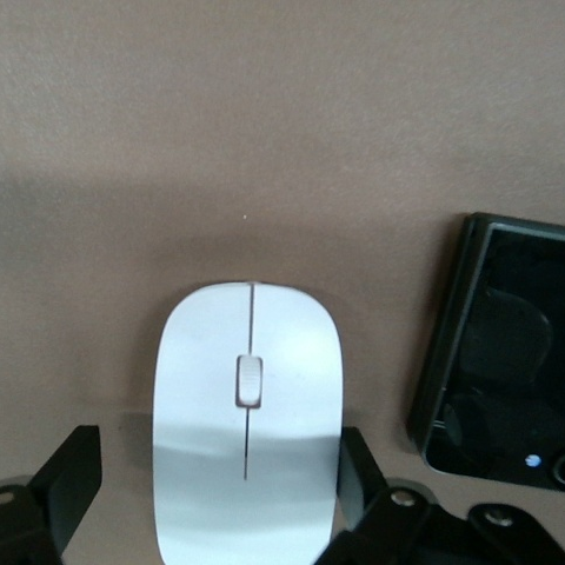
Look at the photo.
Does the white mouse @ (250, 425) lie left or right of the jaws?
Right
